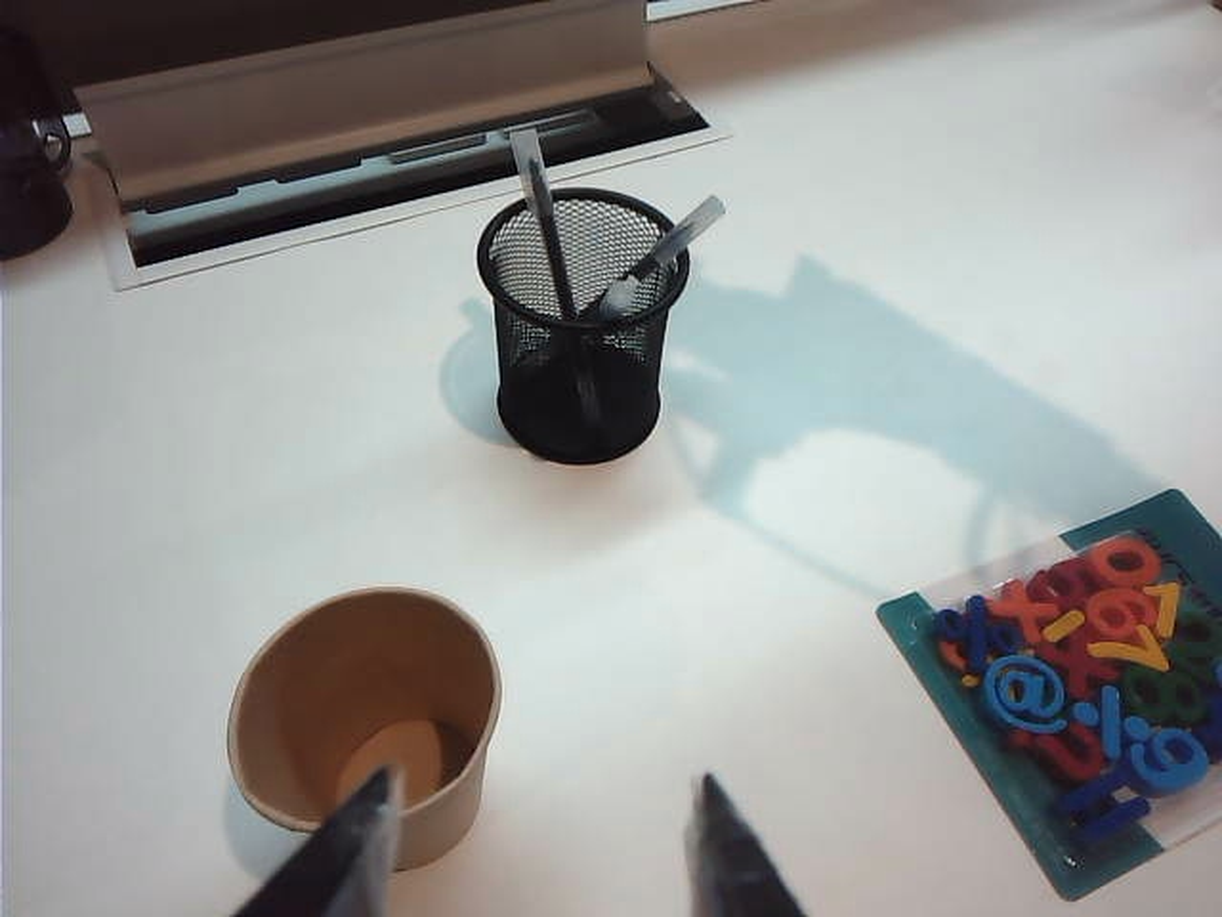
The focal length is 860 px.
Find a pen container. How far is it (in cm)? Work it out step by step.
Pixel: (579, 402)
Edge pixels: (583, 190), (583, 463)
Apparent span = 463 - 190 = 273 px
True span ≈ 12.7 cm
Distance = focal length · true span / apparent span = 860 · 12.7 / 273 = 40.0 cm
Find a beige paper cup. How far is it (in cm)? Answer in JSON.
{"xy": [379, 677], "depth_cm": 30.6}
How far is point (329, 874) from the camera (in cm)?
7.9
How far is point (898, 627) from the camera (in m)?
0.379
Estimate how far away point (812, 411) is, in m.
0.452
